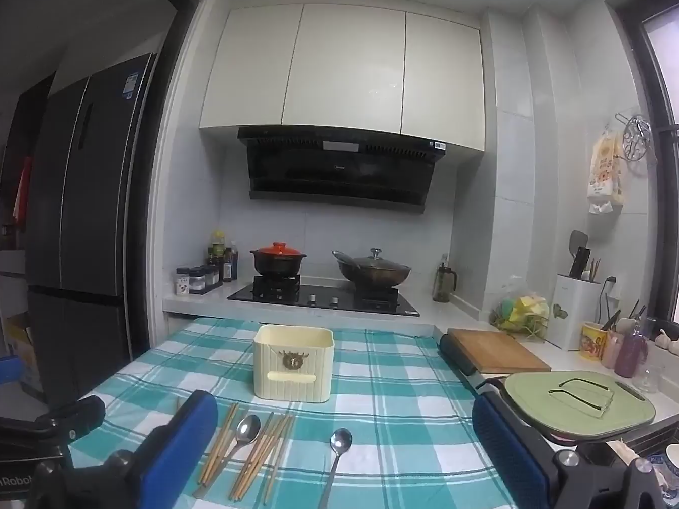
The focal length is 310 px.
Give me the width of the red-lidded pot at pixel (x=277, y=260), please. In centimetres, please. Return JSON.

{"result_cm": 20}

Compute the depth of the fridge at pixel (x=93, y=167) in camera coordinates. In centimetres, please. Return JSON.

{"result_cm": 88}

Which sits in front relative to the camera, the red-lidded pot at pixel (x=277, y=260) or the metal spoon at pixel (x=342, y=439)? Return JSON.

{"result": "metal spoon"}

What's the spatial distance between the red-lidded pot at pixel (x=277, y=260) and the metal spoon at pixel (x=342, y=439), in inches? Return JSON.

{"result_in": 36}

